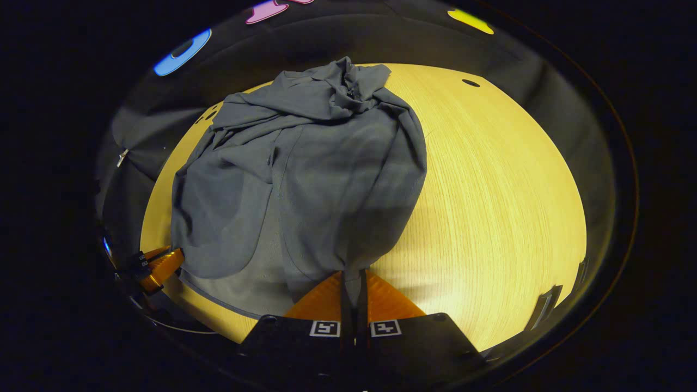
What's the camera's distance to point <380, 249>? ~140 mm
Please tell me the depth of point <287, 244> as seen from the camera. ~145 mm
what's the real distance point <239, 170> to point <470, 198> ~293 mm
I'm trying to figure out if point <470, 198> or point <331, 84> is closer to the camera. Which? point <470, 198>
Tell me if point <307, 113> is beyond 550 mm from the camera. no
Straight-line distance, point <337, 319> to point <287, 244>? ~93 mm
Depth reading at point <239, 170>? ~206 mm
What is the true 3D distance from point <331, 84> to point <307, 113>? ~63 mm
